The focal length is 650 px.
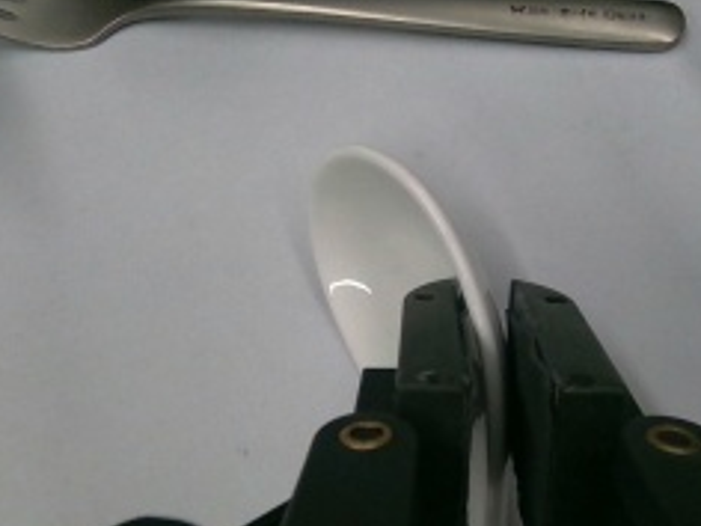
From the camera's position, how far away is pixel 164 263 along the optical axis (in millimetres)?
137

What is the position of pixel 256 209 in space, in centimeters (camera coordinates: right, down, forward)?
(-1.9, -1.1, 13.8)

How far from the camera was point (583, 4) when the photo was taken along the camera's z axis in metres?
0.14

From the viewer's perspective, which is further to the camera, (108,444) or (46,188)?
(46,188)

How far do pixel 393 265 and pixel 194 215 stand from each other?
5.1 centimetres

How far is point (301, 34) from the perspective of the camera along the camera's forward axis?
0.507 feet

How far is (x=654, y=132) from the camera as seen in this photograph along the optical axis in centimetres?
12.9

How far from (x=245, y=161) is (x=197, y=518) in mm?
72

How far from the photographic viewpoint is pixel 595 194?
0.413 ft

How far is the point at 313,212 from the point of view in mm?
128

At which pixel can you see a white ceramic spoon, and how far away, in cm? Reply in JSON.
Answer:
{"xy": [384, 248], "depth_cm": 11.2}

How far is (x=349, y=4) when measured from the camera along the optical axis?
0.15 meters

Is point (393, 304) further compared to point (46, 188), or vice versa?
point (46, 188)

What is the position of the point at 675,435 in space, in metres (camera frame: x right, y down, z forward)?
(0.034, 0.018, 0.063)

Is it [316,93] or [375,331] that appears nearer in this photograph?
[375,331]

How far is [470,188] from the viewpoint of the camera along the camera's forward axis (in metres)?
0.13

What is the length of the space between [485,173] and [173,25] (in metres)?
0.09
